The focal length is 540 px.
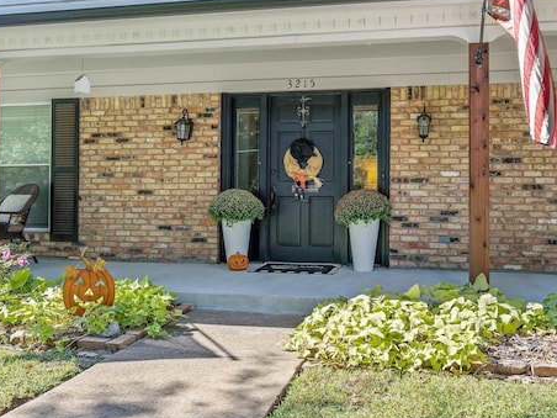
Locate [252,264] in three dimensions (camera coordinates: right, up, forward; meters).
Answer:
(-0.30, -0.65, 6.40)

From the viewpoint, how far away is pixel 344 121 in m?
6.25

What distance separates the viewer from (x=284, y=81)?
636 cm

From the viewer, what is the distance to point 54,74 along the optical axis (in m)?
7.12

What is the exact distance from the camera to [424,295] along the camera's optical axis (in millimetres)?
4555

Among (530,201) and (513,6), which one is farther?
(530,201)

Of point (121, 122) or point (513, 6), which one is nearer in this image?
point (513, 6)

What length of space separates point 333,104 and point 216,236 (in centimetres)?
211

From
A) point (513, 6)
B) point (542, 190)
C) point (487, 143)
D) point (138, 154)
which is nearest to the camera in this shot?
point (513, 6)

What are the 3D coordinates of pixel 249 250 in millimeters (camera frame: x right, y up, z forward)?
(-345, -507, 6611)

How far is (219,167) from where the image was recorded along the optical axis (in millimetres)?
6570

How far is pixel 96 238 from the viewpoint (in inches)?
275

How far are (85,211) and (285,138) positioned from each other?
2.72 m

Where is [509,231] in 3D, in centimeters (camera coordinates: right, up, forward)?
(251, -24, 568)

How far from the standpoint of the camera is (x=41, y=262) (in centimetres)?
682

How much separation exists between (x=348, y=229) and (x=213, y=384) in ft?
11.0

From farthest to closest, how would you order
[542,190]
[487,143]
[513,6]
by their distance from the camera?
[542,190], [487,143], [513,6]

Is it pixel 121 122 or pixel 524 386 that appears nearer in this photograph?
pixel 524 386

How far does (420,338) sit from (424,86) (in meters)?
3.40

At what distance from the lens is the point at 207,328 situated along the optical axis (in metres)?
4.23

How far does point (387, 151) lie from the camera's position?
239 inches

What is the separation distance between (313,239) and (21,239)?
3.51 m

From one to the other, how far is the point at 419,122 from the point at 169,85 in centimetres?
311
